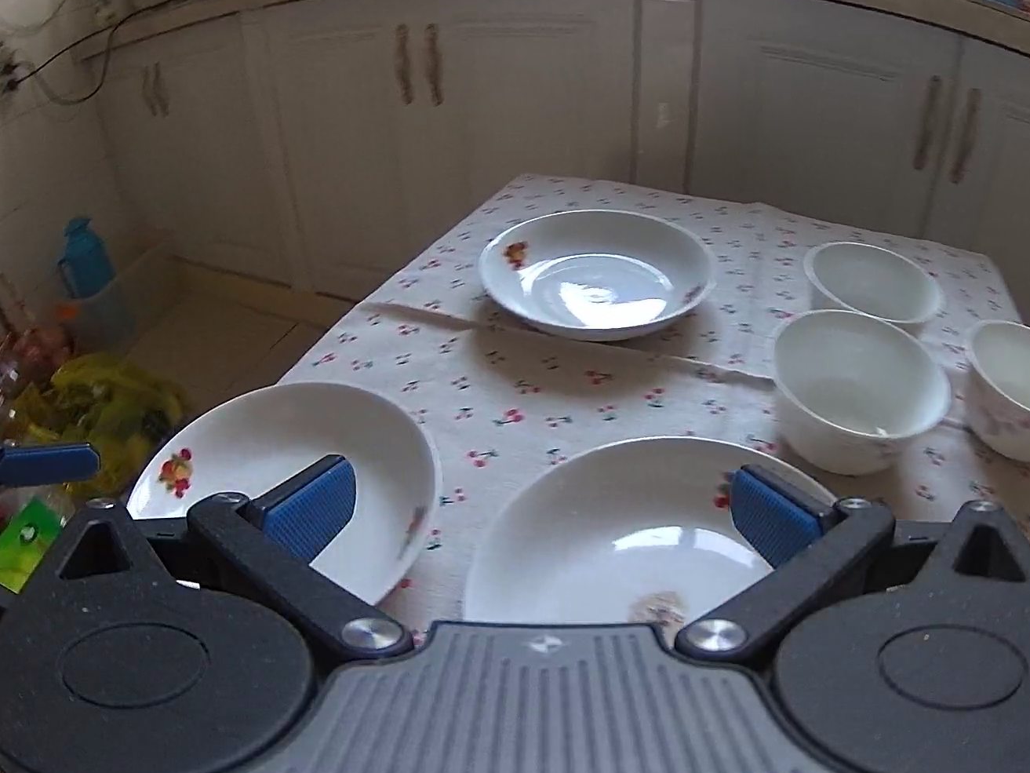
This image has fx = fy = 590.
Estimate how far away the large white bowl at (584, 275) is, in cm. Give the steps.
Actual span ≈ 17.9 cm
Edges: (480, 275), (714, 275)
Span in pixels = 714 − 480 = 234 px
Depth = focal length × actual span ÷ span in pixels = 590 × 17.9 ÷ 234 = 45.1 cm
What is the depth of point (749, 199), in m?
0.848
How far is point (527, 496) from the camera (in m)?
0.267
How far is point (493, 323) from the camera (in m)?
0.441
